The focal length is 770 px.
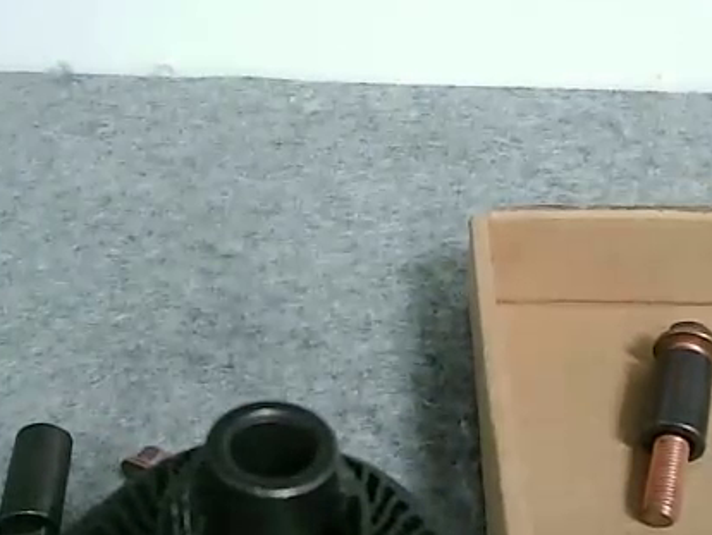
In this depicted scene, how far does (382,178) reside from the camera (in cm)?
37.1

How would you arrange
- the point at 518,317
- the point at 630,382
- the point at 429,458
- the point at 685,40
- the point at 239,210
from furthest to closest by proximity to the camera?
the point at 685,40
the point at 239,210
the point at 518,317
the point at 630,382
the point at 429,458

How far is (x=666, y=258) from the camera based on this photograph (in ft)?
0.929

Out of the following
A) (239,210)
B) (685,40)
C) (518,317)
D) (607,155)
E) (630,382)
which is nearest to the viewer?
(630,382)

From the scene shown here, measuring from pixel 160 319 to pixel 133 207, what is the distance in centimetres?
8.2

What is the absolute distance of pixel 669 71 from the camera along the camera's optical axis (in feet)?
1.406

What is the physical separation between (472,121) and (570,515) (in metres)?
0.238

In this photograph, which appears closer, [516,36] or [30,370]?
[30,370]

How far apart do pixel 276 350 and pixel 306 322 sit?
0.018m

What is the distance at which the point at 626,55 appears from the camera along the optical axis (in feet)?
1.402

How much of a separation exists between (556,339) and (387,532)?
0.623ft

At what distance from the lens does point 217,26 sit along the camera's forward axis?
445mm

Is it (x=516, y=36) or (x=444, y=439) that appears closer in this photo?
(x=444, y=439)

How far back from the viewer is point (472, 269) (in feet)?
0.852

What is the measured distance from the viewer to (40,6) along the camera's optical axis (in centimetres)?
45.2

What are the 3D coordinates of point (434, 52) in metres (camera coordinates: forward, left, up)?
(0.438, -0.042, 0.117)

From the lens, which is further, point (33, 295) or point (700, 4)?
point (700, 4)

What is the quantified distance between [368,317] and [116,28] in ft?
0.873

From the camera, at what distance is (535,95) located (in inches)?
16.94

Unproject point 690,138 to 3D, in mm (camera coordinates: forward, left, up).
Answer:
(393, -161, 62)

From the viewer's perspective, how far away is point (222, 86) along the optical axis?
450 millimetres

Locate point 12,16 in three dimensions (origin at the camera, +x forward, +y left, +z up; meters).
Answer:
(0.458, 0.202, 0.147)

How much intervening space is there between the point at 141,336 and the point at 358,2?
23.2cm
